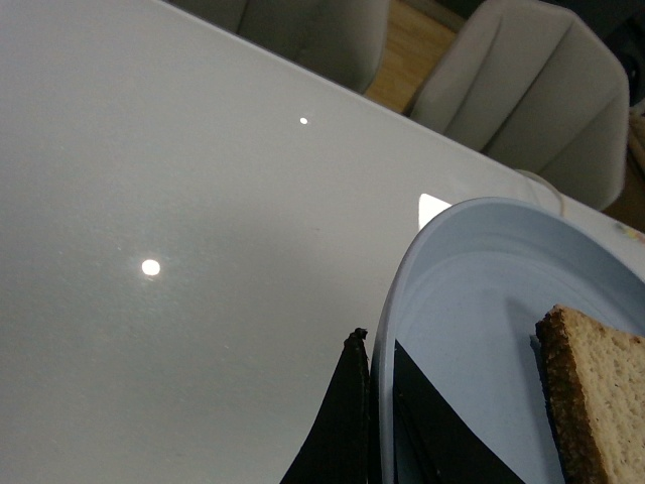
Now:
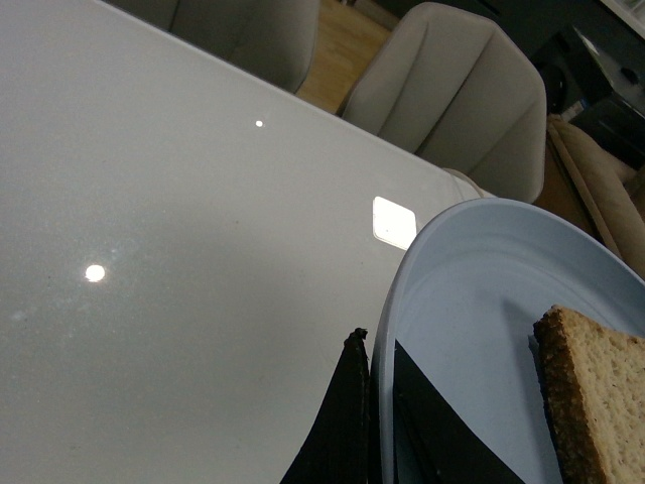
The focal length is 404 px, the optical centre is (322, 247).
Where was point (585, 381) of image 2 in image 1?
moved
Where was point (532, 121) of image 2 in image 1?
[613, 116]
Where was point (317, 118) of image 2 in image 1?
[388, 119]
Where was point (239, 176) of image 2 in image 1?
[317, 181]
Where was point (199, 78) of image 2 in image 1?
[272, 82]
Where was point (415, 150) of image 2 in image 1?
[481, 149]
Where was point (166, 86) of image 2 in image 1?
[243, 91]
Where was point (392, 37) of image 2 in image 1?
[463, 33]
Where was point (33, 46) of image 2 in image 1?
[123, 58]
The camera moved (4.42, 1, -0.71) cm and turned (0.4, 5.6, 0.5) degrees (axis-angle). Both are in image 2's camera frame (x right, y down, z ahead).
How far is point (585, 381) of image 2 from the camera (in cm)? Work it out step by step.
Match in image 1: it moved, so can't triangulate
Estimated depth ~ 13.1 cm
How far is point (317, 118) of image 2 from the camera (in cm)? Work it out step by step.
Match in image 1: (388, 119)
Lens distortion: small
Corrected for the turn = (388, 119) rotated by (-0.4, -5.6, -0.5) degrees = (347, 123)
Parallax in x = 347 - 317 = 30 px
Pixels from centre = 347 - 322 = 25 px
Depth = (focal length * move right - pixels from centre * move ahead) / parallax = (404 * 4.42 - 25 * (-0.71)) / 30 = (1785.68 - (-17.75)) / 30 = 1803.43 / 30 = 60.1 cm
